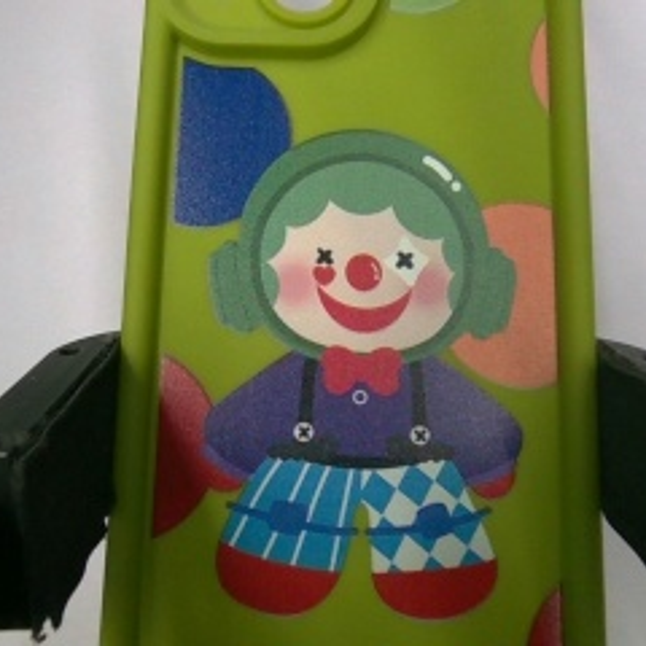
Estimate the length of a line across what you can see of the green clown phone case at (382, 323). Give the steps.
Actual span ≈ 6.5 cm
Edges: (125, 323), (590, 323)
Span in pixels = 590 − 125 = 465 px
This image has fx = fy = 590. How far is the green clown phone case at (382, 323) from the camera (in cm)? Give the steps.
Distance from the camera = focal length × actual span ÷ span in pixels = 590 × 6.5 ÷ 465 = 8.2 cm
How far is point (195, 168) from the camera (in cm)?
8.6
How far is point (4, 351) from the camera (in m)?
0.165
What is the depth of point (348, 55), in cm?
8.8
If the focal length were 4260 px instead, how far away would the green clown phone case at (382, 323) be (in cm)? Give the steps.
Distance from the camera = focal length × actual span ÷ span in pixels = 4260 × 6.5 ÷ 465 = 59.5 cm
